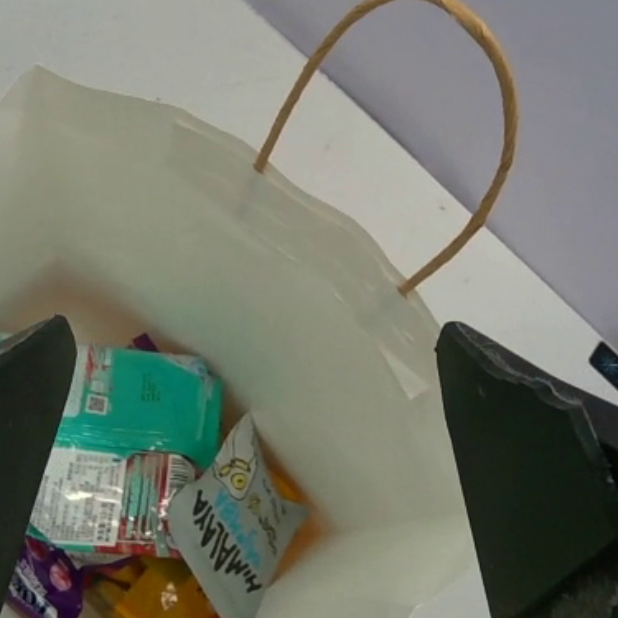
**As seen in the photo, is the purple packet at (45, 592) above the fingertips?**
no

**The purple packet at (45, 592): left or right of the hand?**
left

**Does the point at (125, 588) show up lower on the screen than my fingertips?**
yes

